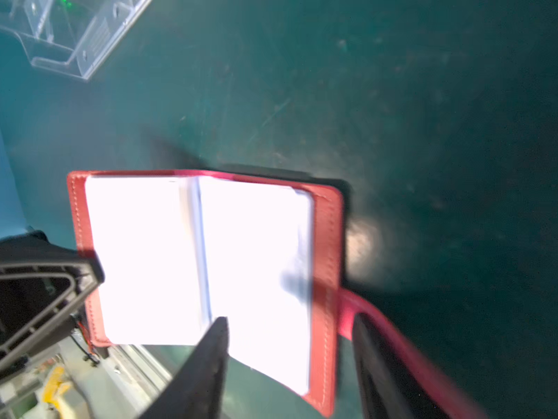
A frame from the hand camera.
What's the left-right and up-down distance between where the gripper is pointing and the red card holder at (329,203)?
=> Right 17 millimeters, up 46 millimeters.
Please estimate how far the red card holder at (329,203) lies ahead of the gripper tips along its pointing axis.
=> Approximately 20 millimeters.
